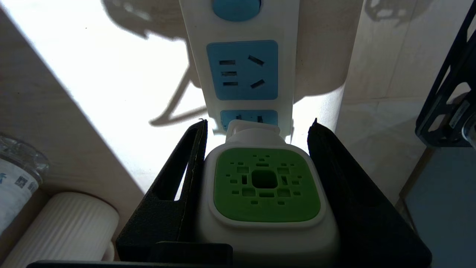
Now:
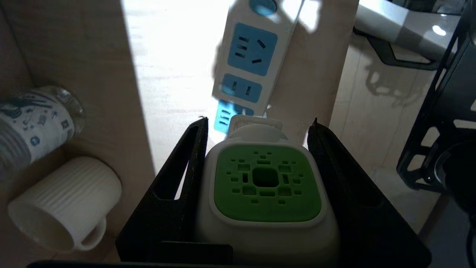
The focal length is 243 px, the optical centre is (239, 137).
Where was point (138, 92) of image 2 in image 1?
[97, 129]
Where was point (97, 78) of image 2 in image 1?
[39, 120]
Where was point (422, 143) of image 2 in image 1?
[448, 102]
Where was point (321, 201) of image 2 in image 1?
on the gripper
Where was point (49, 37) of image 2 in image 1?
out of view
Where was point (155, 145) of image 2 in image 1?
[137, 175]
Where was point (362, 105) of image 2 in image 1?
[362, 35]
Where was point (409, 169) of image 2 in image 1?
[430, 129]
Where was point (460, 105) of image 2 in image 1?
out of view
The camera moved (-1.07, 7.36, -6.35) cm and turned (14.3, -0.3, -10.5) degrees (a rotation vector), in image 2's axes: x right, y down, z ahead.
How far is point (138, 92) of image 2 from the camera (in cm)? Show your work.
Match in image 1: (97, 129)
Lens distortion: small
Corrected for the turn = (97, 129) rotated by (-14.3, 0.3, 10.5) degrees = (96, 164)
Disparity in y = 164 - 92 = 72 px
Pixels from centre = 164 - 137 = 27 px
Depth = (focal length * move down - pixels from centre * move ahead) / disparity = (243 * 7.36 - 27 * (-6.35)) / 72 = (1788.48 - (-171.45)) / 72 = 1959.93 / 72 = 27.2 cm
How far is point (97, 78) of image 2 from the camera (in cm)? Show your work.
Match in image 1: (39, 120)
Lens distortion: small
Corrected for the turn = (39, 120) rotated by (-14.3, 0.3, 10.5) degrees = (43, 145)
Disparity in y = 145 - 78 = 67 px
Pixels from centre = 145 - 137 = 8 px
Depth = (focal length * move down - pixels from centre * move ahead) / disparity = (243 * 7.36 - 8 * (-6.35)) / 67 = (1788.48 - (-50.8)) / 67 = 1839.28 / 67 = 27.5 cm
